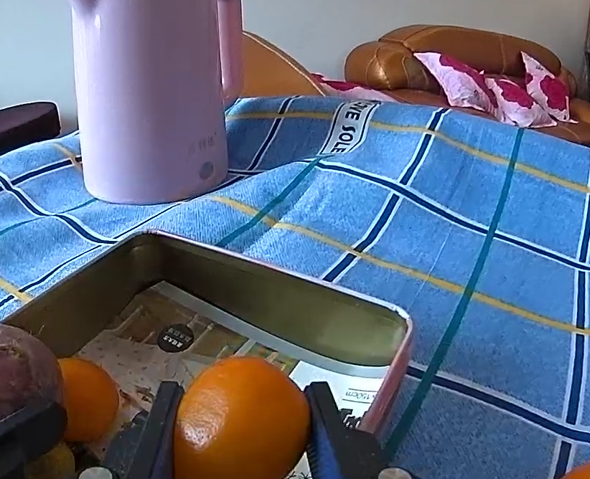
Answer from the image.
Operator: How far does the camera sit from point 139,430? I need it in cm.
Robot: 8.7 cm
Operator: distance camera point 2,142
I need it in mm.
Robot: 1383 mm
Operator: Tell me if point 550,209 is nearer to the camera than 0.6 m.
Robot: yes
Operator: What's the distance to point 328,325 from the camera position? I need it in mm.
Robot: 193 mm
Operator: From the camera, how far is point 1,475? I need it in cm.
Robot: 8.2 cm
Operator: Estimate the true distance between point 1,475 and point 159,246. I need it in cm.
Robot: 15.2 cm
